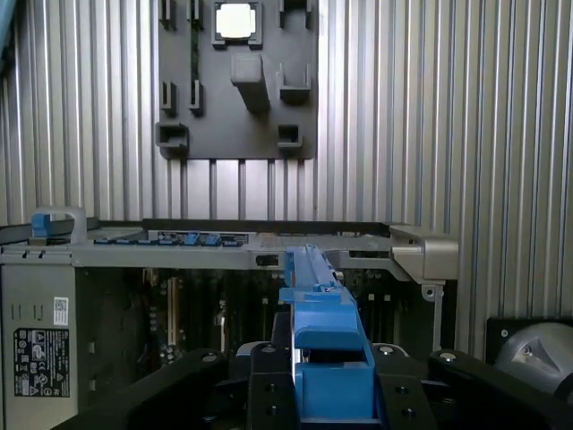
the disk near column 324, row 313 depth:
11 cm
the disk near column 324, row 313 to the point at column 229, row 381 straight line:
4 cm
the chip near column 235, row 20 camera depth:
45 cm
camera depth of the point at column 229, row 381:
11 cm
